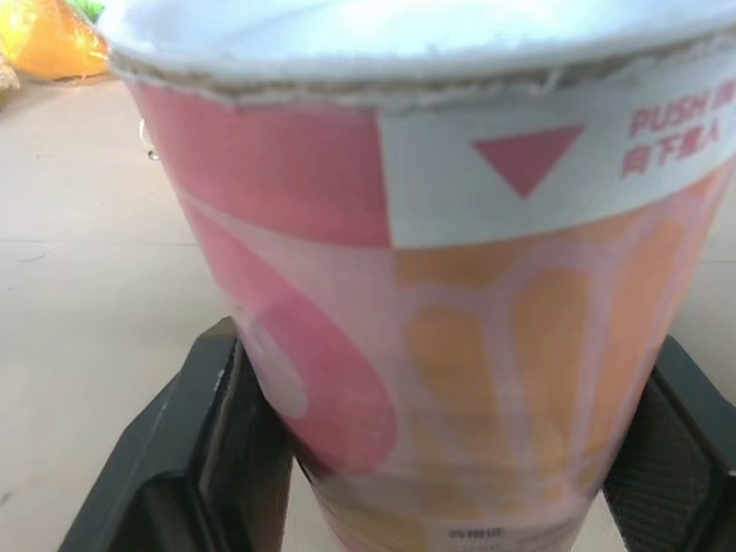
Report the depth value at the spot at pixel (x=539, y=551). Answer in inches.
about 2.7 in
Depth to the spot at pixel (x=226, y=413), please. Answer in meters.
about 0.061 m
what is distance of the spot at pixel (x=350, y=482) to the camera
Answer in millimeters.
about 63 mm
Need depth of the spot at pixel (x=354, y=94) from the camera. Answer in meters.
about 0.040 m
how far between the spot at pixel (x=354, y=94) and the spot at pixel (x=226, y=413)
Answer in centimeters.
about 4.1 cm
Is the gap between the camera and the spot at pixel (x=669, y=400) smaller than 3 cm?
nope
